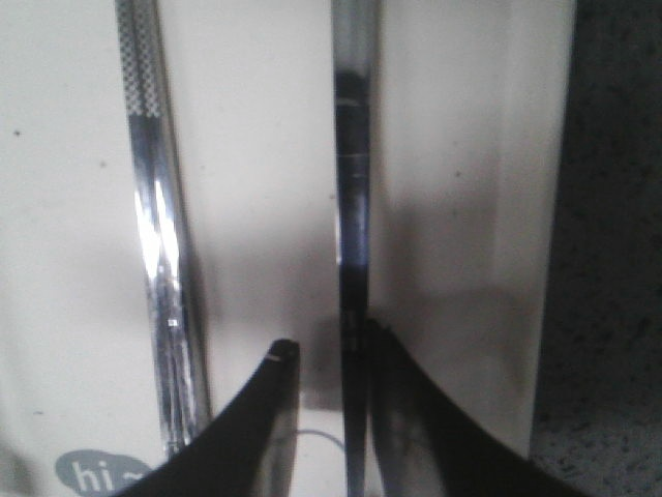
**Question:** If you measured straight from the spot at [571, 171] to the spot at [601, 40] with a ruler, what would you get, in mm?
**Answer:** Roughly 26 millimeters

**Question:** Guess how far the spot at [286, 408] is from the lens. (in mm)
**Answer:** Roughly 95 millimeters

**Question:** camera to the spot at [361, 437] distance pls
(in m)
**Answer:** Roughly 0.129 meters

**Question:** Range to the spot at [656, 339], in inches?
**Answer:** Roughly 4.6 inches

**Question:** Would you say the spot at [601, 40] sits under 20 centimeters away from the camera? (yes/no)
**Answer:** Yes

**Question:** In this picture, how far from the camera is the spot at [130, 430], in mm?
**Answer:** Roughly 143 millimeters

